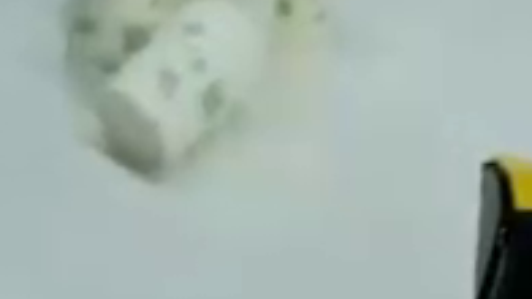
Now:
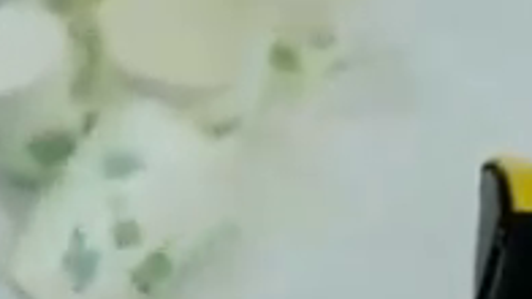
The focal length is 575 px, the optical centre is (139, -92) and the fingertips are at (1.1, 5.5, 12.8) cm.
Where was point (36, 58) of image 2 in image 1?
out of view
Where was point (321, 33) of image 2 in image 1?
out of view
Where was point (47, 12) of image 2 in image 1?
out of view
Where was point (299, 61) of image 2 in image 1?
[293, 6]
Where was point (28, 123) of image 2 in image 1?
[121, 13]
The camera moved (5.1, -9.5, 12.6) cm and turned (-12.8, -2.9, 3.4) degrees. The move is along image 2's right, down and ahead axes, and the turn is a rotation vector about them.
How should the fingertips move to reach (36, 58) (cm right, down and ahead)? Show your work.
Match in image 1: out of view, so can't triangulate
Depth ≈ 21.2 cm
Right of the camera ≈ -3.9 cm
Down from the camera ≈ 5.7 cm
Offset = (right, down, depth) − fingertips = (-3.9, 5.7, 21.2) − (1.1, 5.5, 12.8) = (-5.0, 0.2, 8.4) cm
Between the fingers? no
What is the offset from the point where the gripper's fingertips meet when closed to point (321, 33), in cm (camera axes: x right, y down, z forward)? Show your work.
Match in image 1: out of view, so can't triangulate
Depth ≈ 24.8 cm
Right of the camera ≈ 8.3 cm
Down from the camera ≈ 5.7 cm
Offset = (right, down, depth) − fingertips = (8.3, 5.7, 24.8) − (1.1, 5.5, 12.8) = (7.2, 0.2, 12.0) cm
Between the fingers? no
